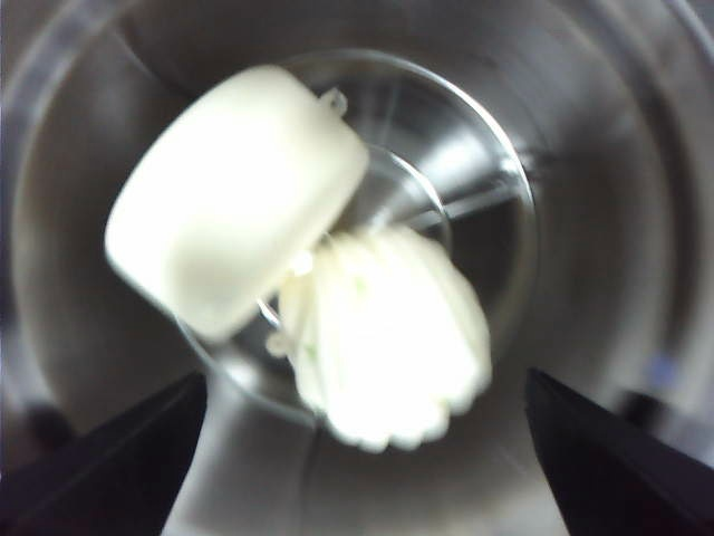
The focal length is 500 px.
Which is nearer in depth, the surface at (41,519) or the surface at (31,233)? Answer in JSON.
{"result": "surface at (41,519)"}
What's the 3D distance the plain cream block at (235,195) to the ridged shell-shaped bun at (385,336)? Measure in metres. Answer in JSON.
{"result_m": 0.059}
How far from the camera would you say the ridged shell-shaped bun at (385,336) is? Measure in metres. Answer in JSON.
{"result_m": 0.149}
